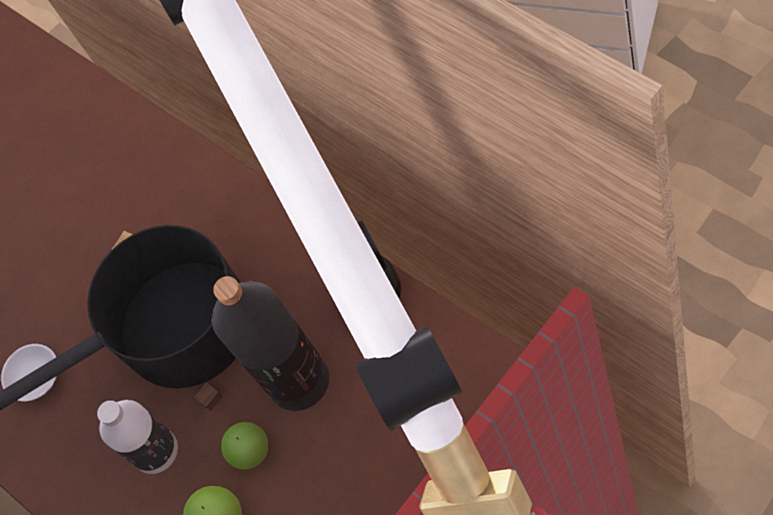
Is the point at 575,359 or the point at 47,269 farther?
the point at 47,269

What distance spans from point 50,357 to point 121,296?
135 mm

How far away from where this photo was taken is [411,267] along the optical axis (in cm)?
262.5

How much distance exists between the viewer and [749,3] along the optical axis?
9.767 ft

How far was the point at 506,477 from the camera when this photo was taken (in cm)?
139.6

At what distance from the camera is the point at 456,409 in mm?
1362

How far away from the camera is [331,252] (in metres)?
1.347

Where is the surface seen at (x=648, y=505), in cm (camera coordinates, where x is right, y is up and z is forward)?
(47.9, -45.4, 257.0)

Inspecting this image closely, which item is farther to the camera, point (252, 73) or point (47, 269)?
point (47, 269)

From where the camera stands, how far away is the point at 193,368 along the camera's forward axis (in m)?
1.899

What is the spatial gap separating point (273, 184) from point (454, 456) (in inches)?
12.59

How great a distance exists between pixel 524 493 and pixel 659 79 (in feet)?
5.602

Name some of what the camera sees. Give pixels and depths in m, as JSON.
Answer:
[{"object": "block", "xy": [208, 397], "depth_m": 1.915}]

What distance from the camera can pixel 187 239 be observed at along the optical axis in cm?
196.0

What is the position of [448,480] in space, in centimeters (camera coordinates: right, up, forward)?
(6.0, -21.8, 137.4)

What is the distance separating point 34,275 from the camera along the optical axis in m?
2.086

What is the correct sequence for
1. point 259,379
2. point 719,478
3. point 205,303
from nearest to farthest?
point 259,379 < point 205,303 < point 719,478

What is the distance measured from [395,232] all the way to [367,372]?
1181 mm
